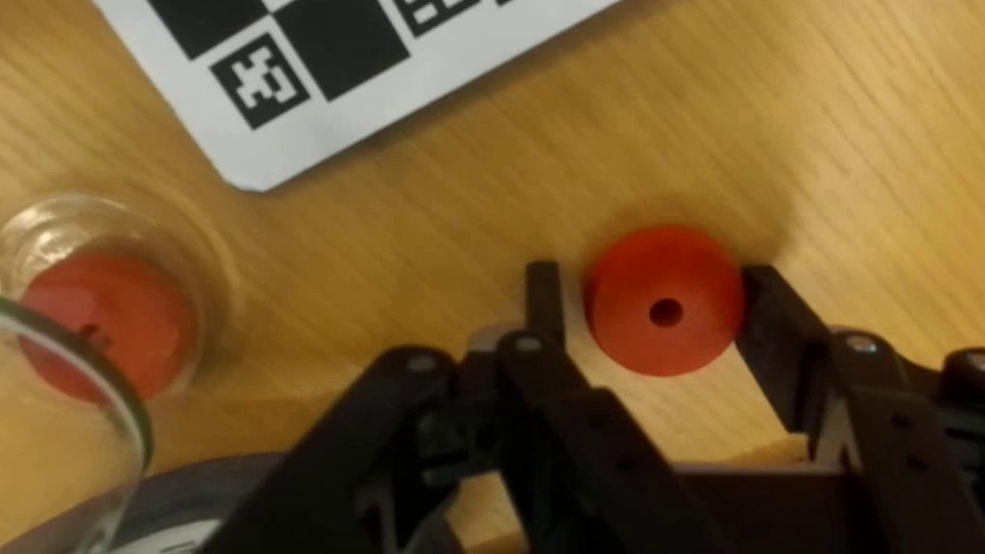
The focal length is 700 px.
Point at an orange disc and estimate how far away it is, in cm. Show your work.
Location: (662, 286)
Edge pixels: (588, 320), (741, 282)
Apparent size = sqrt((741 - 588)^2 + (320 - 282)^2) = 158 px
Physical size: about 3.5 cm
Depth = focal length * physical size / apparent size = 700 * 3.5 / 158 = 15.5 cm
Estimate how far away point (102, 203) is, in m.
0.160
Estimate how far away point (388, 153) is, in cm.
15.7
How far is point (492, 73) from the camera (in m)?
0.151
